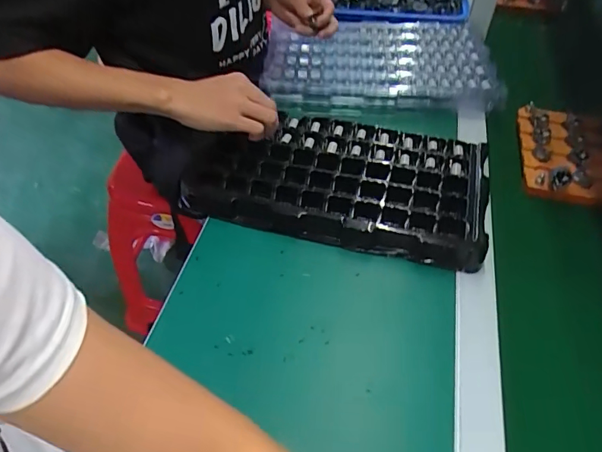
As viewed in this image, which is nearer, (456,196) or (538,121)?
(456,196)

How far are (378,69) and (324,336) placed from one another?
1.495 ft

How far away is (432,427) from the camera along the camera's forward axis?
1.346ft

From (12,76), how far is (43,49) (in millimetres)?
66

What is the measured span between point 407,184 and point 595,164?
0.866ft

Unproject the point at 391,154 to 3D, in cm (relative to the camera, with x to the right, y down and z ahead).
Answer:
(12.0, -9.4, 61.6)

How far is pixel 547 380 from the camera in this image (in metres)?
0.621

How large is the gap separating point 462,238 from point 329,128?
241 millimetres

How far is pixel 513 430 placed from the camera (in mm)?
644

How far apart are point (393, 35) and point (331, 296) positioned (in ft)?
1.680

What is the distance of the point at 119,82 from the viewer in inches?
20.93

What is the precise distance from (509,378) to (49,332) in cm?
61.9

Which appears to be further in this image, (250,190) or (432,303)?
(250,190)

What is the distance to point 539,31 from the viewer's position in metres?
1.026

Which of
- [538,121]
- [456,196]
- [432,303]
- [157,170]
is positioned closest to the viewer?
[432,303]

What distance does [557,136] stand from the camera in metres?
0.667

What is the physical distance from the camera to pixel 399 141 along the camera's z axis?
2.064 feet

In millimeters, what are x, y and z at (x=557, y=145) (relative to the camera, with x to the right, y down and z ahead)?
(364, -114, 665)

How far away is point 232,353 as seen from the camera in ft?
1.484

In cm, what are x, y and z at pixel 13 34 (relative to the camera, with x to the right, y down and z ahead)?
(-30.1, -20.1, 49.1)

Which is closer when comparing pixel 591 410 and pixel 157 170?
pixel 591 410

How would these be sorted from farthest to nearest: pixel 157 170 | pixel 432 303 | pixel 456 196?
1. pixel 157 170
2. pixel 456 196
3. pixel 432 303

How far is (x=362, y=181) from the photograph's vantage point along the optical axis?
577 millimetres
